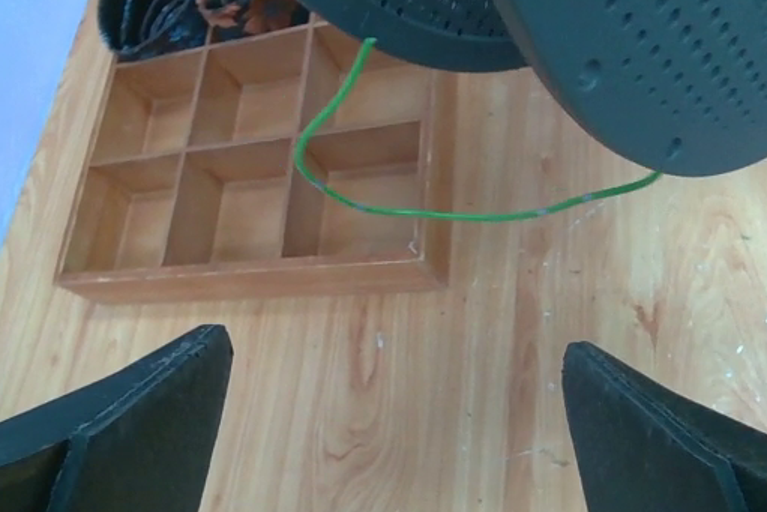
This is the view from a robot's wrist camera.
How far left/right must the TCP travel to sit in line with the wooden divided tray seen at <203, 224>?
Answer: Left 13.7 cm
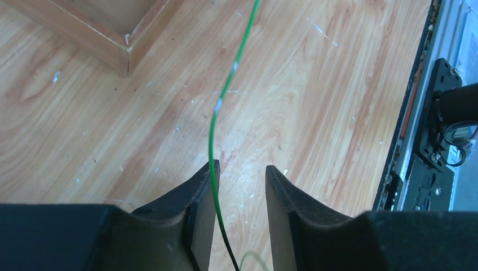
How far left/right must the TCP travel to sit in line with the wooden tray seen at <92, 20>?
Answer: Left 9.9 cm
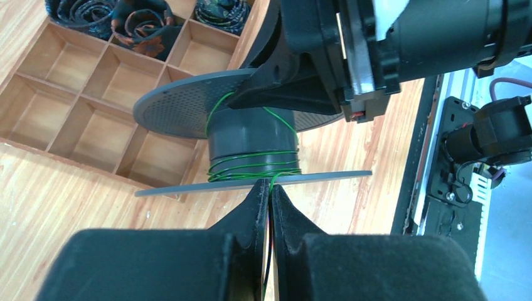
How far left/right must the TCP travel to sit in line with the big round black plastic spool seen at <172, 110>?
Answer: Left 7.4 cm
